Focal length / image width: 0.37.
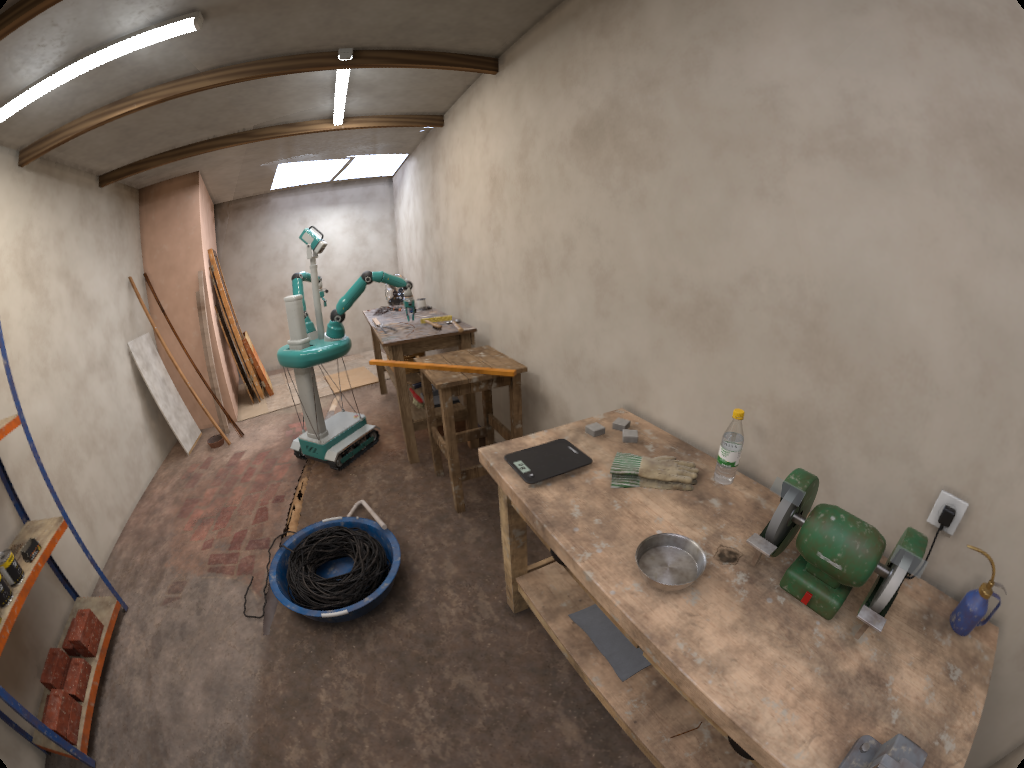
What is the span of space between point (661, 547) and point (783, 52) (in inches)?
48.37

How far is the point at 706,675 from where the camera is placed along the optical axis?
1.443ft

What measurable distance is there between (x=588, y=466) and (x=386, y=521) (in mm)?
1429

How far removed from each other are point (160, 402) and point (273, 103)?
2.647 metres

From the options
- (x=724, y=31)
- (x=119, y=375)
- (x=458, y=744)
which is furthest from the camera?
(x=119, y=375)

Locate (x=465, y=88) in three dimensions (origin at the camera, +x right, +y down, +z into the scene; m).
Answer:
(-0.321, -2.042, 2.080)

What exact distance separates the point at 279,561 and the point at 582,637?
1432 millimetres

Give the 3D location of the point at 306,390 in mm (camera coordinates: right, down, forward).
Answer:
(-1405, 44, 2357)

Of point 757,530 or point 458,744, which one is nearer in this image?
point 757,530

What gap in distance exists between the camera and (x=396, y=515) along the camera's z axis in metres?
2.061

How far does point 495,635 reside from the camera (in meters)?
1.317

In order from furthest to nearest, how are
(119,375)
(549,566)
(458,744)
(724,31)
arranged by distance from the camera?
1. (119,375)
2. (549,566)
3. (458,744)
4. (724,31)

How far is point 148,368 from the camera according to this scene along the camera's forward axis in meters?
2.334

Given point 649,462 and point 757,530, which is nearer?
point 757,530

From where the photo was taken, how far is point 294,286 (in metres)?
2.503

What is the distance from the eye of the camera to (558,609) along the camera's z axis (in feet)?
3.878

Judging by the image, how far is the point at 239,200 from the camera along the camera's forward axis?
3982mm

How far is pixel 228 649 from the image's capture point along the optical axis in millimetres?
1058

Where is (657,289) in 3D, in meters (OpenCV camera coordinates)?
(0.474, -0.308, 1.159)

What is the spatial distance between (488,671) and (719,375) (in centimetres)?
131.3

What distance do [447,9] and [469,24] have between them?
185 mm

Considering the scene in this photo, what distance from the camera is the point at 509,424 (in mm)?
2541

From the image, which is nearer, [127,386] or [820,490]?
[820,490]
